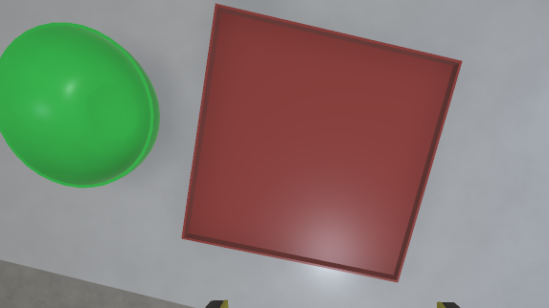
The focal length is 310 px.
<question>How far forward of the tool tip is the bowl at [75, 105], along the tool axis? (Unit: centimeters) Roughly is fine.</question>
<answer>22 cm</answer>
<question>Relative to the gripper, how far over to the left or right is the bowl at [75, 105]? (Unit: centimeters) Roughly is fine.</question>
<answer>Left by 28 cm</answer>
